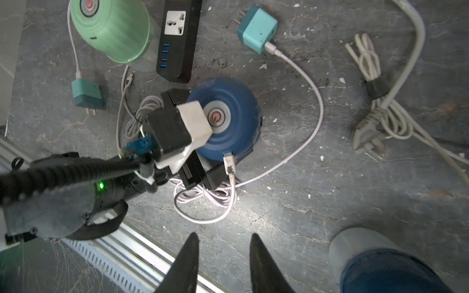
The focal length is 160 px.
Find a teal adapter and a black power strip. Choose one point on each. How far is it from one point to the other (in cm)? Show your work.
Teal adapter: pixel (256, 31), depth ≈ 23.2 cm
Black power strip: pixel (181, 16), depth ≈ 26.1 cm
Difference in the image plane ≈ 12.1 cm
Depth difference = 26.1 − 23.2 = 2.9 cm
Total distance = √(difference in the image plane² + depth difference²) = √(12.1² + 2.9²) = 12.4 cm
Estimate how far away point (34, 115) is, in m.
0.404
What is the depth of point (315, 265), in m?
0.251
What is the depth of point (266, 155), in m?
0.262
